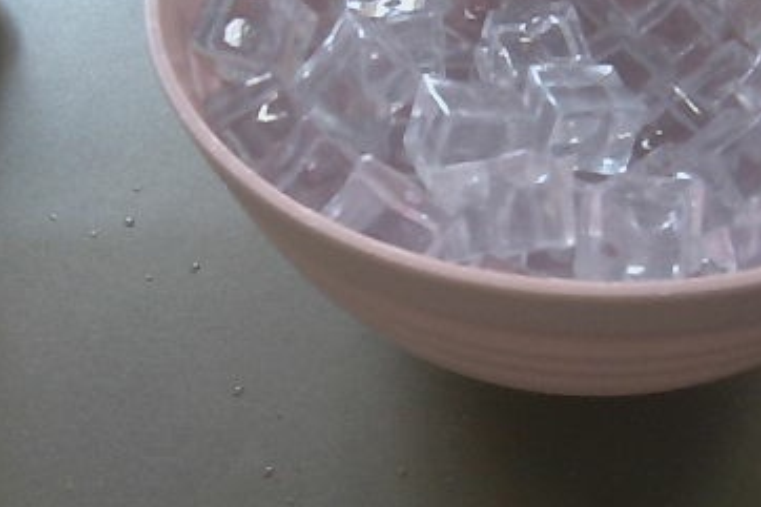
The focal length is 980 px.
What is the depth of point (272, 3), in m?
0.23
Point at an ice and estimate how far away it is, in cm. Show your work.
Pixel: (253, 28)
Edges: (202, 11), (310, 40)
Apparent size = sqrt((310 - 202)**2 + (40 - 11)**2) = 112 px
Real size ~ 2.8 cm
Distance from the camera = focal length * real size / apparent size = 980 * 2.8 / 112 = 24.5 cm
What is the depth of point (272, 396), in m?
0.27
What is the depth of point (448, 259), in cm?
20.2
